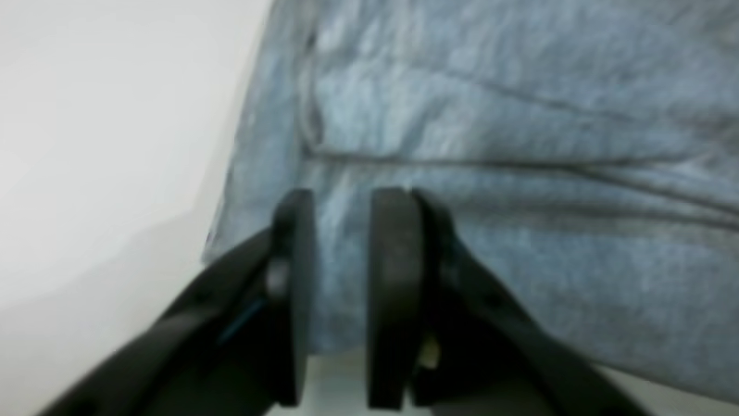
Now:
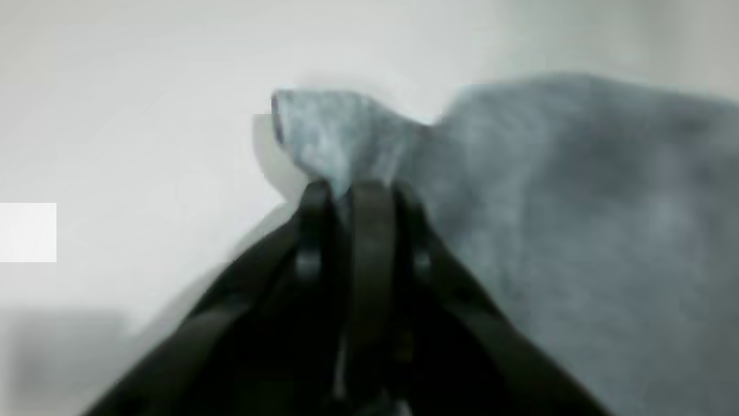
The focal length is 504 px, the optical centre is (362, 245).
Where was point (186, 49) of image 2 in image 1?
out of view
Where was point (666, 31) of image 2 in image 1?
out of view
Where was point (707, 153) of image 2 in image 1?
out of view
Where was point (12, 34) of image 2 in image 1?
out of view
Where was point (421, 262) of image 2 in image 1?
on the gripper
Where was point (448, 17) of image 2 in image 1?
out of view
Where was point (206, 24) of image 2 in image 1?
out of view
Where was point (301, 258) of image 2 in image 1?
on the gripper
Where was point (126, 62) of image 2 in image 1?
out of view
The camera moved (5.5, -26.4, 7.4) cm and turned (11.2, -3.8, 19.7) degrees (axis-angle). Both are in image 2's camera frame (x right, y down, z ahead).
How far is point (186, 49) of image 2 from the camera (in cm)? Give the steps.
Match in image 1: out of view, so can't triangulate
Depth by eye ≈ 14.5 cm
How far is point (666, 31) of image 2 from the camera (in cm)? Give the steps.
Match in image 1: out of view, so can't triangulate
Depth by eye ≈ 17.5 cm
